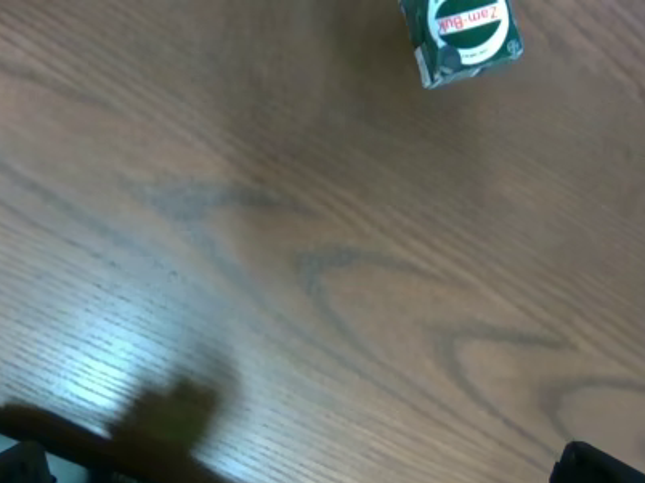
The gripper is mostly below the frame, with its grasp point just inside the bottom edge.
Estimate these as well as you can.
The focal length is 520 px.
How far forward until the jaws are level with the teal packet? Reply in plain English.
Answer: Projected onto the approach axis, the distance from the fingertips to the teal packet comes to 28.8 centimeters.
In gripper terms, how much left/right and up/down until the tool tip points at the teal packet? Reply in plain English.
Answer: The alignment correction needed for the teal packet in the gripper frame is 10.6 centimeters right and 7.0 centimeters up.
